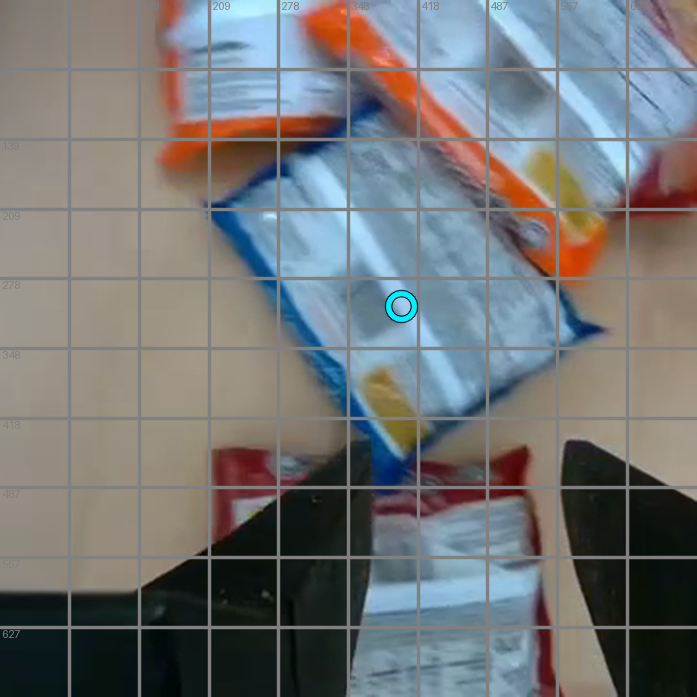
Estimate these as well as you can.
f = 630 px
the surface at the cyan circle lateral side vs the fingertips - left
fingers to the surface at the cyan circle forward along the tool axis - 13.9 cm
